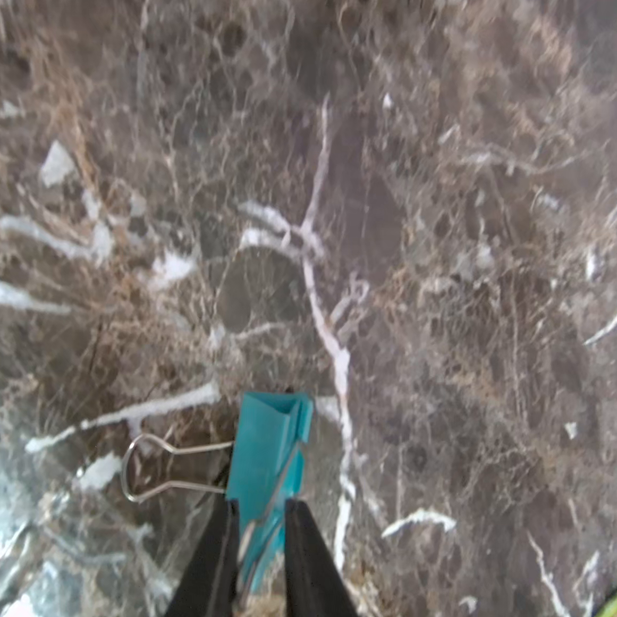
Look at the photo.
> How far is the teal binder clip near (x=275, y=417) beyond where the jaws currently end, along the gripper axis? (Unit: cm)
~2.3 cm
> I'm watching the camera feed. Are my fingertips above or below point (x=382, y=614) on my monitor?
above
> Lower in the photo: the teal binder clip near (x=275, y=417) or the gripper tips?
the gripper tips
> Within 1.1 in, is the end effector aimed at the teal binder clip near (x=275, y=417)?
yes
